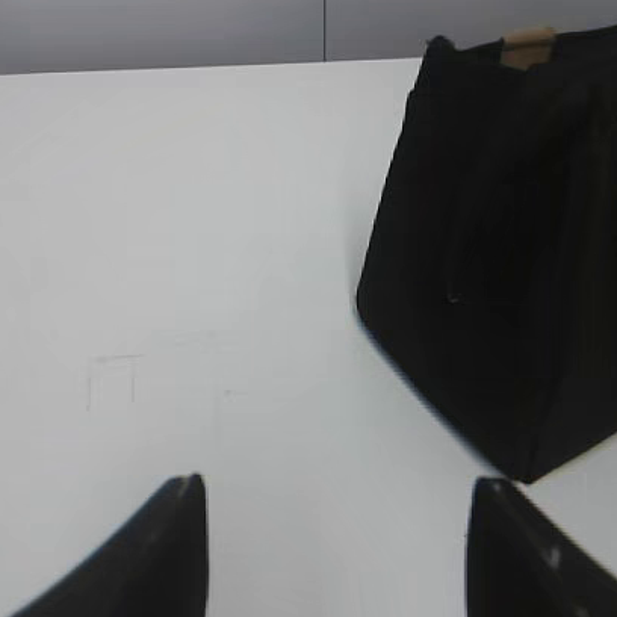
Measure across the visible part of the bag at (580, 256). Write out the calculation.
True size ≈ 21.0 cm
Opposite edges: (580, 32), (580, 452)
Apparent size = 452 - 32 = 420 px
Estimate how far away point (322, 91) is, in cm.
68.6
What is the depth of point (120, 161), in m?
0.623
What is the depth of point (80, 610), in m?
0.079
